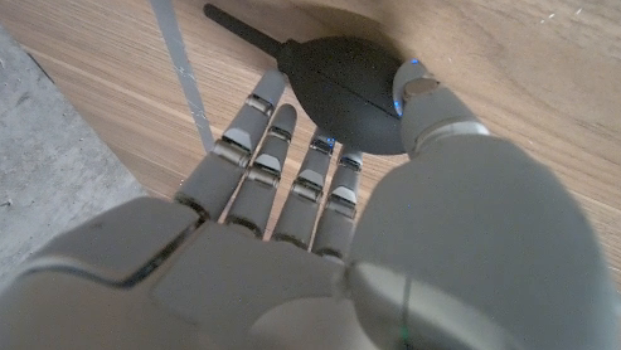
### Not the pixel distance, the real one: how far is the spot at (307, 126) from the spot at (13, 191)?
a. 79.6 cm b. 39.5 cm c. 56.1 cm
b

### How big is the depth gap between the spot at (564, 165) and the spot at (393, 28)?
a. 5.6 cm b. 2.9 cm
b

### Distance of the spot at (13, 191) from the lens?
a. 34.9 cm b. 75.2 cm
a

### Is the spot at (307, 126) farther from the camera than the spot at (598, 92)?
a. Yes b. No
a

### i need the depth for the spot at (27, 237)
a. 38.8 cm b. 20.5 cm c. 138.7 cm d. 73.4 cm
a

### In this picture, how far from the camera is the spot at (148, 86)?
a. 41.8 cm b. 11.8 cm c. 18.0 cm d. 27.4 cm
d

